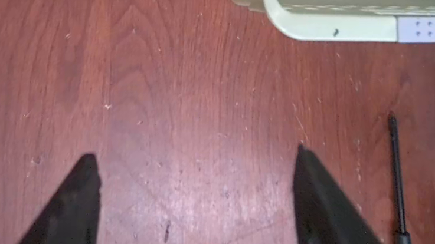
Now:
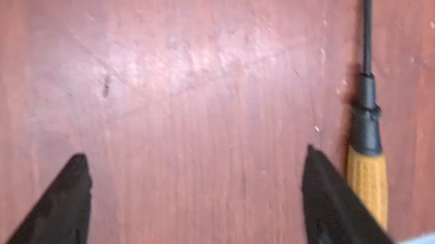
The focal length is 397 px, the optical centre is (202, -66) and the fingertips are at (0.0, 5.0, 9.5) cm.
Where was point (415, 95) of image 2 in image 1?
out of view
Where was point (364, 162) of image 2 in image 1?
out of view
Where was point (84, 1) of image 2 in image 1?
[154, 149]
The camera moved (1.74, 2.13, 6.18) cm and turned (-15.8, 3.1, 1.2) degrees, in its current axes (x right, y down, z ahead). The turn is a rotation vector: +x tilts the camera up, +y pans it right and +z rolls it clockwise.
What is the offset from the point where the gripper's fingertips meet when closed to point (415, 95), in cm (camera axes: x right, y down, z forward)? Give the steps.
Same point in image 1: out of view, so can't triangulate
Estimated depth ≈ 25.0 cm
Right of the camera ≈ 13.4 cm
Down from the camera ≈ 9.5 cm
From the fingertips = (right, down, depth) − fingertips = (13.4, 9.5, 25.0) − (0.0, 5.0, 9.5) = (13.4, 4.5, 15.5) cm
Between the fingers? no
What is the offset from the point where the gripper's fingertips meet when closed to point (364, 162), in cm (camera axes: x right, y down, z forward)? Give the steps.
Same point in image 1: out of view, so can't triangulate
Estimated depth ≈ 22.9 cm
Right of the camera ≈ 9.3 cm
Down from the camera ≈ 12.3 cm
From the fingertips = (right, down, depth) − fingertips = (9.3, 12.3, 22.9) − (0.0, 5.0, 9.5) = (9.3, 7.3, 13.4) cm
Between the fingers? no
